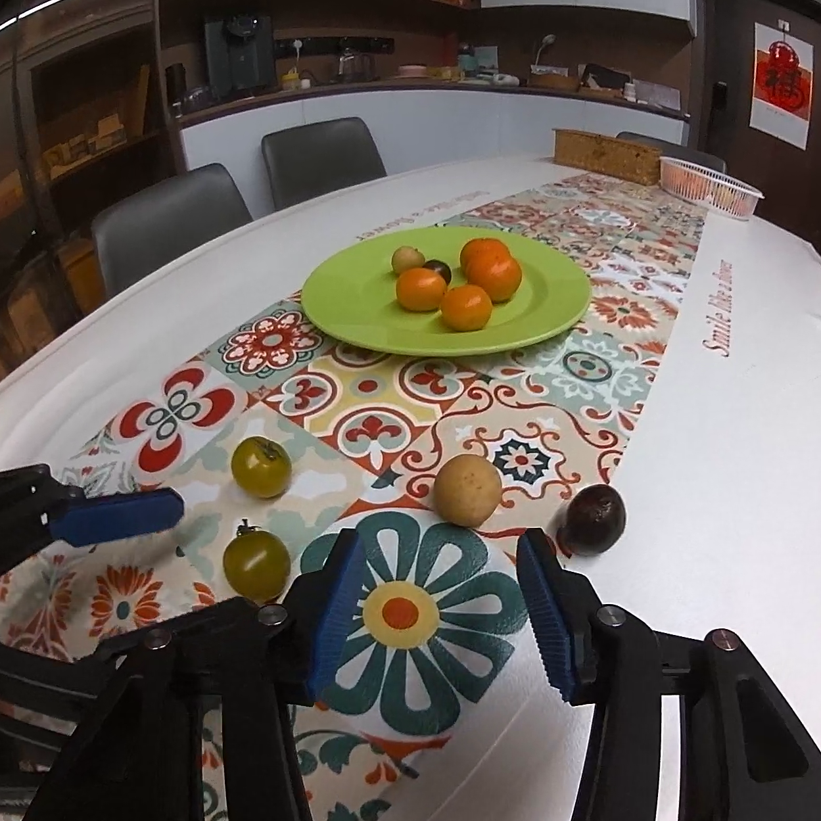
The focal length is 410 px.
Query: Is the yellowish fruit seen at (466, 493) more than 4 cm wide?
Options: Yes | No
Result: No
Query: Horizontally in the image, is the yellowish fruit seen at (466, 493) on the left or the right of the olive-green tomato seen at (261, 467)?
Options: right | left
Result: right
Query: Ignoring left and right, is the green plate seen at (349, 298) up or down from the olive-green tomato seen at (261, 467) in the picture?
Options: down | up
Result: up
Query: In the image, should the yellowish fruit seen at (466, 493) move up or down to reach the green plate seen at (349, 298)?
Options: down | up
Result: up
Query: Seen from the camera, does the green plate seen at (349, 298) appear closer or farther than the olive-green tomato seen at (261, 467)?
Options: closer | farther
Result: farther
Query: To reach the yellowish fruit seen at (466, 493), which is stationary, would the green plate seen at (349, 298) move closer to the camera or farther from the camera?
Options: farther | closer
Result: closer
